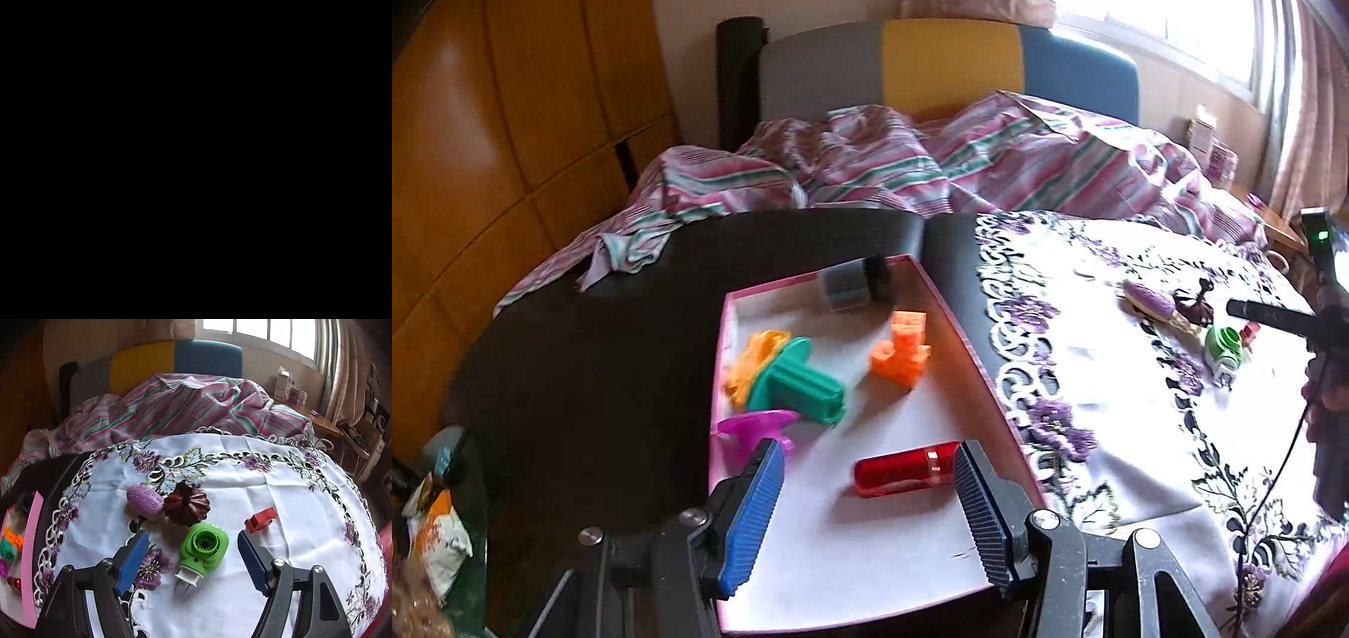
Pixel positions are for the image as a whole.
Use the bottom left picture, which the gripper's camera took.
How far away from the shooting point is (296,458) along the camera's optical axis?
1.077 ft

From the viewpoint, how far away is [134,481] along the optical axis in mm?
271

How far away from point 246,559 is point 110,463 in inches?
13.11

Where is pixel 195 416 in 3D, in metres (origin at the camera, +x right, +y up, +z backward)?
(0.008, 0.224, -0.416)

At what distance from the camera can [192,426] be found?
42.6 cm

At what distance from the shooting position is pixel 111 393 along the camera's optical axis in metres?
0.657

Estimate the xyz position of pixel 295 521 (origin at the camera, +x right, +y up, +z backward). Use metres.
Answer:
(0.179, -0.054, -0.216)

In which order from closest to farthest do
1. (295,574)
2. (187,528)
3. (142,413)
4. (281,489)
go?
(295,574) < (187,528) < (281,489) < (142,413)

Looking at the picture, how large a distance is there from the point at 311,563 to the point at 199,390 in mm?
504

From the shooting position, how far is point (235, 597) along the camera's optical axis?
147 mm

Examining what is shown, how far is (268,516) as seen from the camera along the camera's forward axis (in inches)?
7.59

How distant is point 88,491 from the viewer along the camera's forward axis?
25.2cm

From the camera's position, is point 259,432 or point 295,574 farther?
point 259,432

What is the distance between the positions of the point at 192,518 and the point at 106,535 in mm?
137

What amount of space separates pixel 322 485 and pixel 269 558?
1.117 ft

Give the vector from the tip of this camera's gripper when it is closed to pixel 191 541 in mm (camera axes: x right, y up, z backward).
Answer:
(-2, -23, -39)

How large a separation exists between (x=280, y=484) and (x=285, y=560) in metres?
0.156

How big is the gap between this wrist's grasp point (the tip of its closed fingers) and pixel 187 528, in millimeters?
89

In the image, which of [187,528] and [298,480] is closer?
[187,528]

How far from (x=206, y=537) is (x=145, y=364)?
2.923 ft

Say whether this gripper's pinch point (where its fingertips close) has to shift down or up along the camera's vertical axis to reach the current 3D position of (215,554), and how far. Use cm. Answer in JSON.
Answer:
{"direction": "down", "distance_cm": 3.4}

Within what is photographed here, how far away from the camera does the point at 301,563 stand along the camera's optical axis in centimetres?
16.5

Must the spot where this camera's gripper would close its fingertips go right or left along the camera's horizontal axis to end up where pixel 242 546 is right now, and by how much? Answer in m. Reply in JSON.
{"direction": "right", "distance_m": 0.036}

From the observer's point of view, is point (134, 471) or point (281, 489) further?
point (134, 471)

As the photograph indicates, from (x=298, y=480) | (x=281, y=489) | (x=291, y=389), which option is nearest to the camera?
(x=281, y=489)

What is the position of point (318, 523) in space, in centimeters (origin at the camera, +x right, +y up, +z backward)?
(24.3, -6.3, -20.9)

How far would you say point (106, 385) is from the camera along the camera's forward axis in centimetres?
62.7
